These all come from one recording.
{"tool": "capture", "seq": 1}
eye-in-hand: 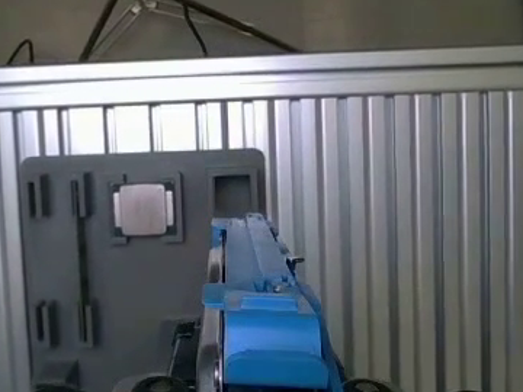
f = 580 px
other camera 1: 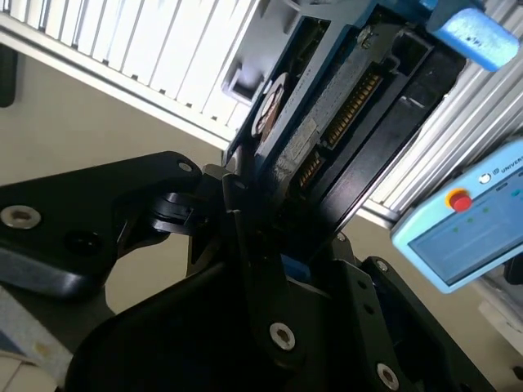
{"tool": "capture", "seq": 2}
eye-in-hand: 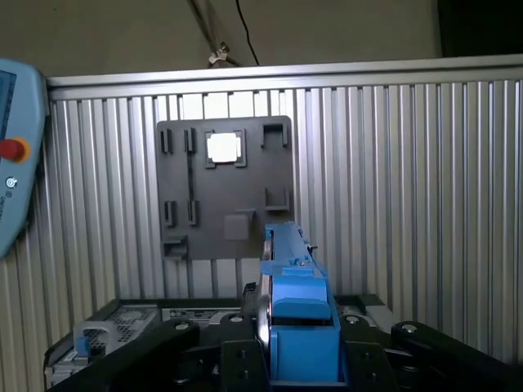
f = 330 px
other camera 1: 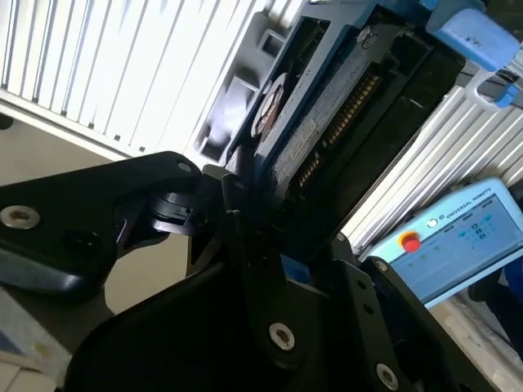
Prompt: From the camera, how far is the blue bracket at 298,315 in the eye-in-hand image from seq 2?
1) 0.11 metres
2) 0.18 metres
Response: 1

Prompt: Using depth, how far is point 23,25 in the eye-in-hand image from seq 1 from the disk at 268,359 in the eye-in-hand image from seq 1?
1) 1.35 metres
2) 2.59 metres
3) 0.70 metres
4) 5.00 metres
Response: 1

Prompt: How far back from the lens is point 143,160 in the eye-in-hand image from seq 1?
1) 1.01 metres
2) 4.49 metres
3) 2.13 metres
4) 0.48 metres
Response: 4

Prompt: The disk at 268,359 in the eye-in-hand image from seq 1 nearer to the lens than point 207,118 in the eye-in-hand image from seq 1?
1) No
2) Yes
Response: 2

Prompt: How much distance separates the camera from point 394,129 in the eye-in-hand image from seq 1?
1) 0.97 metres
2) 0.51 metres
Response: 2

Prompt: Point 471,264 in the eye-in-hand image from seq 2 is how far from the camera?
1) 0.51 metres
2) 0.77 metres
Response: 1

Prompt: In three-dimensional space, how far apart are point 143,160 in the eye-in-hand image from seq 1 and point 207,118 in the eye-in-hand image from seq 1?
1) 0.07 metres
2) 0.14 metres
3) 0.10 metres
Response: 1

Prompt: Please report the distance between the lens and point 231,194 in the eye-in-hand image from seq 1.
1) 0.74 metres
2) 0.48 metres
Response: 2

